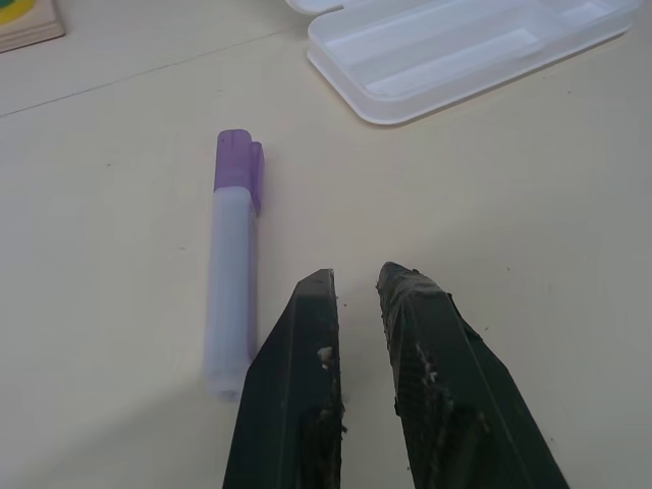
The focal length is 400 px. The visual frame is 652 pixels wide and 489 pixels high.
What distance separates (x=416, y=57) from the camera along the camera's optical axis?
0.242 metres

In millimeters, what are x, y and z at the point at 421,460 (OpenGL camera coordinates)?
(17, -38, -70)

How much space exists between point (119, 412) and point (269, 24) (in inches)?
10.20

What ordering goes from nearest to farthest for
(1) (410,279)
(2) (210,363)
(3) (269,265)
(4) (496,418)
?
(4) (496,418)
(1) (410,279)
(2) (210,363)
(3) (269,265)

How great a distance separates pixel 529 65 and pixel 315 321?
0.240 m

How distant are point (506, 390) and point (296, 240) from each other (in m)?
0.131

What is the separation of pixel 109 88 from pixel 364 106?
0.539 ft

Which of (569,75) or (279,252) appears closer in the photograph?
(279,252)

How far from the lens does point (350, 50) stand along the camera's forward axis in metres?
0.247

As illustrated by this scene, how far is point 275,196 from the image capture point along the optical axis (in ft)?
0.647

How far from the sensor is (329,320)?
0.238 ft

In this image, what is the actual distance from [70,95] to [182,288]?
0.562 ft

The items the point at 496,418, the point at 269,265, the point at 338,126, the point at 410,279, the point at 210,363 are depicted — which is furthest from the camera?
the point at 338,126

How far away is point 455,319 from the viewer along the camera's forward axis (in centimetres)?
7.2

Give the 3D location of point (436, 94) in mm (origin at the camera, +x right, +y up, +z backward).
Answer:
(60, 83, -218)

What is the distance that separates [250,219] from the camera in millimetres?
163

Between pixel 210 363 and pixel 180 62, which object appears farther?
pixel 180 62

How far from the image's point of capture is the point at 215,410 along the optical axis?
143mm

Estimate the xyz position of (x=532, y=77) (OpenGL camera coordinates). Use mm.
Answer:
(123, 101, -238)

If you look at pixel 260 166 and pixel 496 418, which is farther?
pixel 260 166

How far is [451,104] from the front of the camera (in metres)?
0.226

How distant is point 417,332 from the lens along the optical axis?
70 mm

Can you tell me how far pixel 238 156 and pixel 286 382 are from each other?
134 mm
